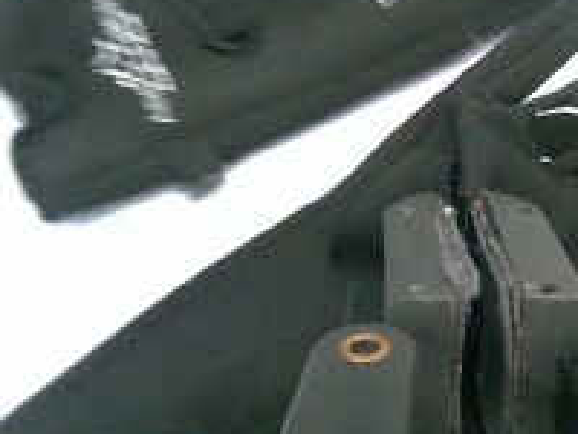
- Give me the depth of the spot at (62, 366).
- 0.171 metres.
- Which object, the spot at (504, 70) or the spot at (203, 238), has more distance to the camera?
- The spot at (203, 238).
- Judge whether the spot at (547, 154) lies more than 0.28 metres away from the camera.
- Nope.
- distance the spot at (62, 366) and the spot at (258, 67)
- 0.096 metres.
